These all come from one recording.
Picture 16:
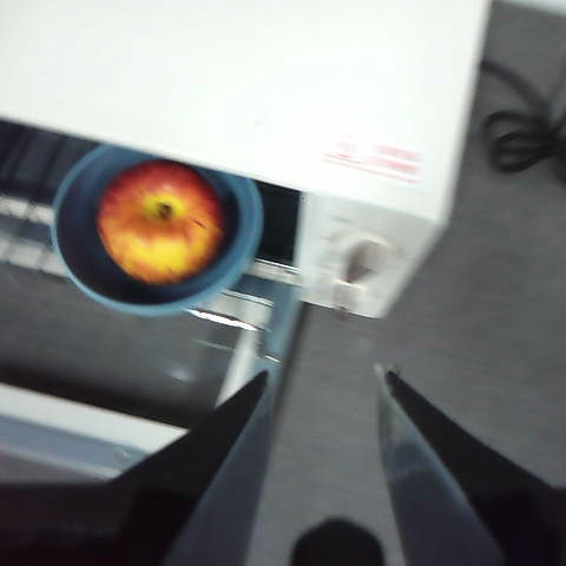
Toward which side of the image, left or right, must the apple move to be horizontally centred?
right
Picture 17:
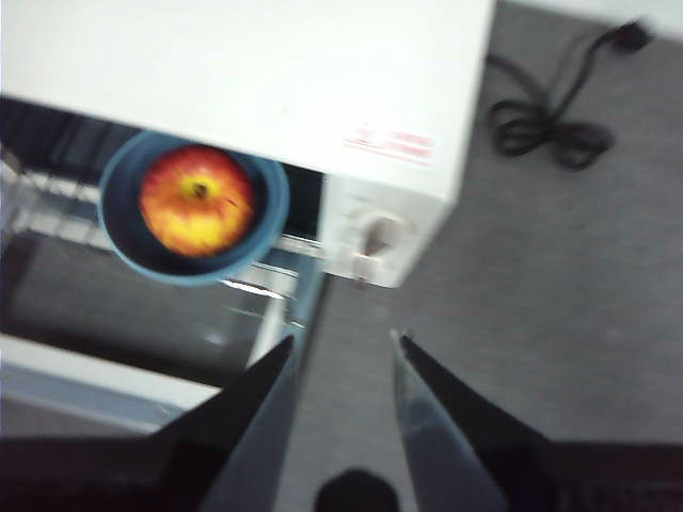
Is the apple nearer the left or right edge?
left
